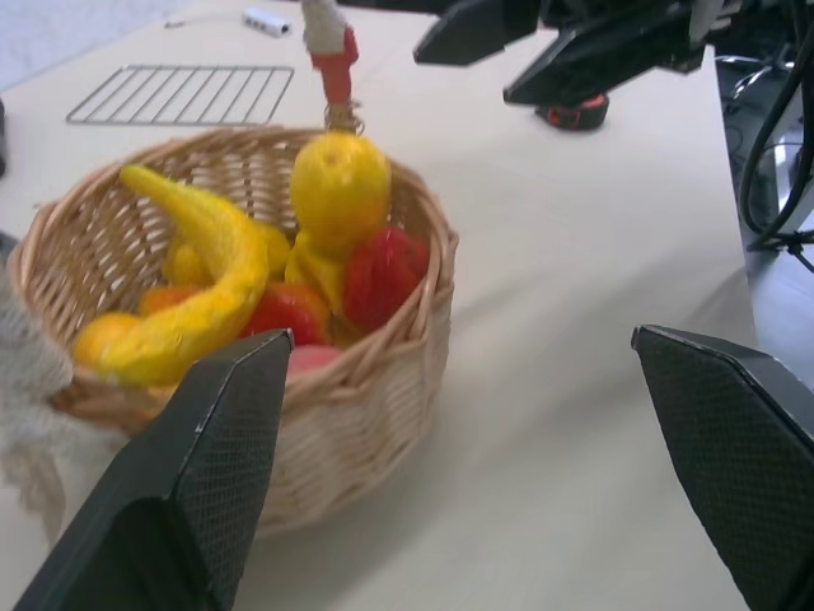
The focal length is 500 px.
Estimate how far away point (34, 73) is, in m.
0.578
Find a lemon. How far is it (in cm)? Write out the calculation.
Pixel: (340, 177)
Opposite edges: (340, 133), (340, 255)
Apparent size = 255 - 133 = 122 px
True size ~ 6.1 cm
Depth = focal length * true size / apparent size = 500 * 6.1 / 122 = 25.0 cm
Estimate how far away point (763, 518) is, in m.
0.066
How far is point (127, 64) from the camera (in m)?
0.651
